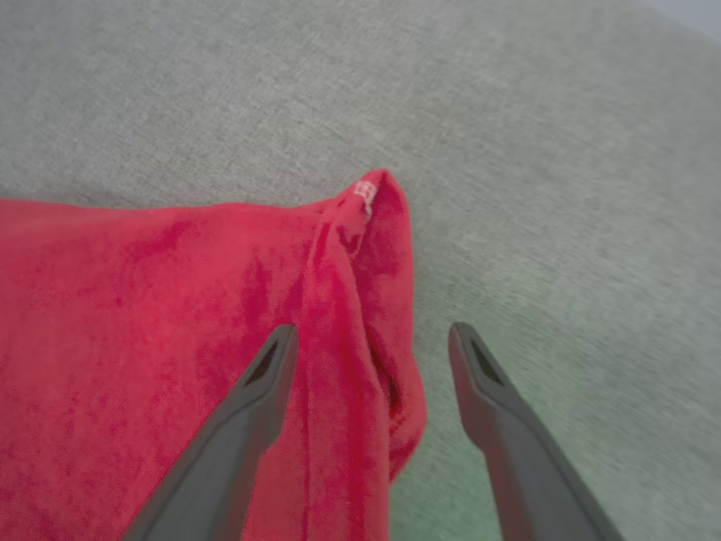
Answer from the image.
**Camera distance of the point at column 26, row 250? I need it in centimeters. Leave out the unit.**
13.2

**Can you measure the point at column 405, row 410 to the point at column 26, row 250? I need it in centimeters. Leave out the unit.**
14.5

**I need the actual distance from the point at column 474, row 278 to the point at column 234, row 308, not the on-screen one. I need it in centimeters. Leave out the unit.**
8.8

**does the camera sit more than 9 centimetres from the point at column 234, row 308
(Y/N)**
Y

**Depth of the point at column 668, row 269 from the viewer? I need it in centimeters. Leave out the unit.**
14.1

